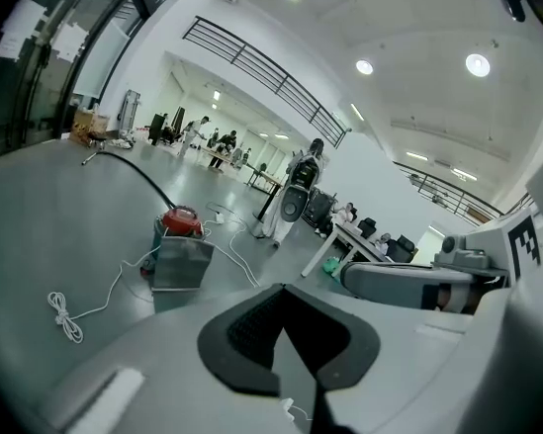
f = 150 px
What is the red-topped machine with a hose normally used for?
Vacuuming up dirt
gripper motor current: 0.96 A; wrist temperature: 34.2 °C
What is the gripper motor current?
0.96 A
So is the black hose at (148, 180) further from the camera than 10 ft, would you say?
nope
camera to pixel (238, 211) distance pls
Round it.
Roughly 7 ft from the viewpoint.
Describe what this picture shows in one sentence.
A tilted wide-angle view of a bright, white-walled indoor space with a red-topped vacuum cleaner on a grey floor, people near tables in the background, and a dark gripper in the foreground.
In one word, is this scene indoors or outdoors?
Indoors
